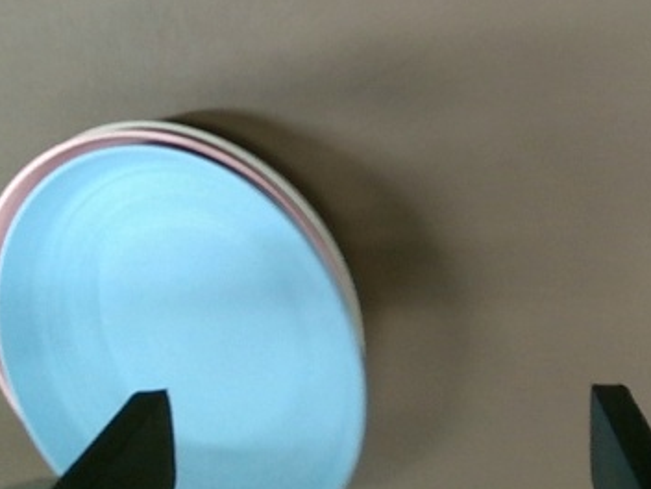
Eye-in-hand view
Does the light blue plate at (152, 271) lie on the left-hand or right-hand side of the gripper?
Left
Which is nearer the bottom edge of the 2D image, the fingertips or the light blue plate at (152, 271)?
The fingertips
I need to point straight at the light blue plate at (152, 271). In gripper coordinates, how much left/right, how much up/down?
Left 11.6 cm, down 2.0 cm
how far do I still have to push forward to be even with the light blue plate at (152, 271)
16.7 cm
